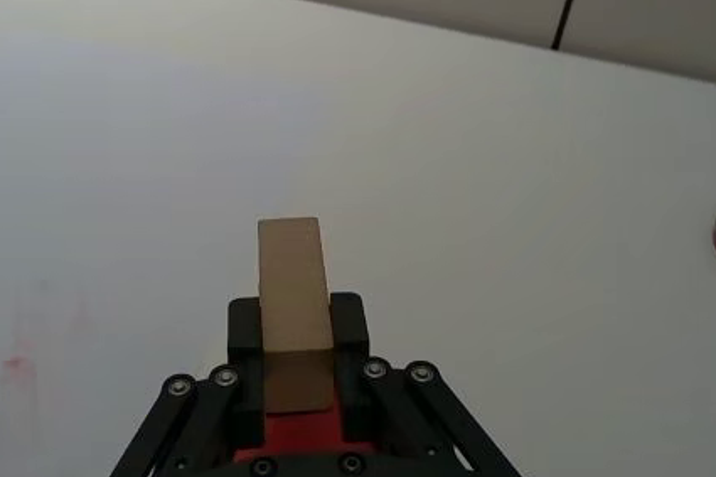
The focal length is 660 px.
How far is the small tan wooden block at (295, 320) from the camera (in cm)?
16.7
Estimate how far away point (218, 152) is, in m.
0.328
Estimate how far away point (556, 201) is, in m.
0.311
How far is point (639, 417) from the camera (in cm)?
22.2
